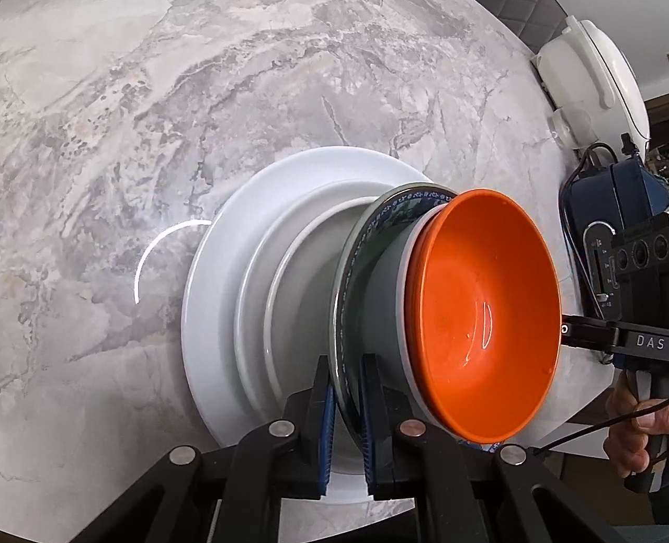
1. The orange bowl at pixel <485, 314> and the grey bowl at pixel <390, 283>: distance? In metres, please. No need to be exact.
approximately 0.09 m
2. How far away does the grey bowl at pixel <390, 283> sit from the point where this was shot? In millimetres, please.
approximately 115 mm
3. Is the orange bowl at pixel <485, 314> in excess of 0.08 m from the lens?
yes
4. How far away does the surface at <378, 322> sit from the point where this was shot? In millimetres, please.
approximately 119 mm
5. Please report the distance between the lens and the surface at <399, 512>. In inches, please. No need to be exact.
approximately 8 in
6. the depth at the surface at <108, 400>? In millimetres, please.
approximately 130 mm
